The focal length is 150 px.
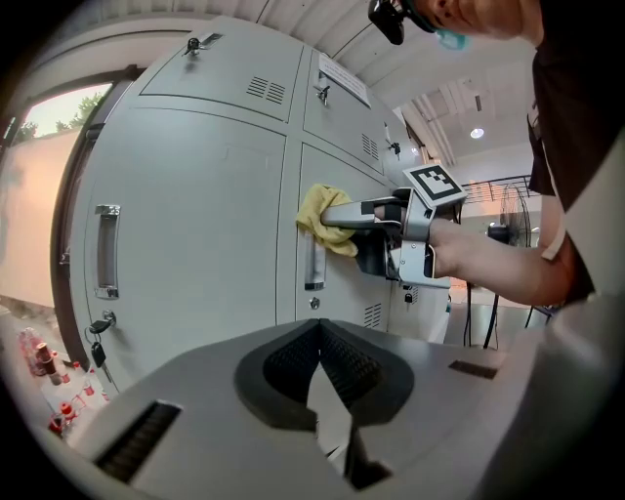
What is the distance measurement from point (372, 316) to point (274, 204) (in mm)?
331

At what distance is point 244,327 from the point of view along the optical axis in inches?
6.87

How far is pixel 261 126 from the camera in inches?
7.34

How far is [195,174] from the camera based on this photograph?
5.57 inches

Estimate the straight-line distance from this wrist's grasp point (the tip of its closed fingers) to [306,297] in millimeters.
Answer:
125

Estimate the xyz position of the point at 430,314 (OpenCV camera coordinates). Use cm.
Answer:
(55.0, 31.2, 57.3)

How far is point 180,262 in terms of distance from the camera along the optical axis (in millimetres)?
135

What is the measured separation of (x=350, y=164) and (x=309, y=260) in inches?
9.20

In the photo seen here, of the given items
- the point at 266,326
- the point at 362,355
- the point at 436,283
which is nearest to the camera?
the point at 362,355

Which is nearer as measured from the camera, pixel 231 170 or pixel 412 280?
pixel 412 280

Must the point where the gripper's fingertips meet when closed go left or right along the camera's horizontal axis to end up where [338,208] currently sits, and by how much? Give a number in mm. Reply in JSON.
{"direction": "right", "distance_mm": 23}

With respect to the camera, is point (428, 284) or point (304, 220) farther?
point (304, 220)

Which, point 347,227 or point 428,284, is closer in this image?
point 428,284

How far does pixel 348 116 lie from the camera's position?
30.7 cm

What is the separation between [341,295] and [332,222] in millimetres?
149

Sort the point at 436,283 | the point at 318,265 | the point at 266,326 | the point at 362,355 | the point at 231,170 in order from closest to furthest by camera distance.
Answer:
the point at 362,355
the point at 436,283
the point at 231,170
the point at 266,326
the point at 318,265

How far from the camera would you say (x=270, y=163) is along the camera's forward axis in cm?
19.8

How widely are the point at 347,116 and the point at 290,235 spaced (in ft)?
1.183

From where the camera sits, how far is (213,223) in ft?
0.516

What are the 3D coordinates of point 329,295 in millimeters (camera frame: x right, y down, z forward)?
(25, 81, 258)

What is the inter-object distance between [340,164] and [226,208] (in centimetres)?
23.6

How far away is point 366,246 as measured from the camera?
0.741 ft

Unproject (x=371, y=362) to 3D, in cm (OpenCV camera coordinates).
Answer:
(2.7, 5.4, 5.8)

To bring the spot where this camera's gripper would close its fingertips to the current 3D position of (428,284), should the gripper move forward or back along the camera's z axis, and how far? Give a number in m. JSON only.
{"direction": "forward", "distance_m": 0.027}

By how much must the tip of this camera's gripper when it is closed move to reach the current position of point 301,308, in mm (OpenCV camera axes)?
(-31, 39, 116)

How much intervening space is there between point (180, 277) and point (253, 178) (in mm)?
158

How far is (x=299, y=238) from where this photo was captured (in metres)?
0.225
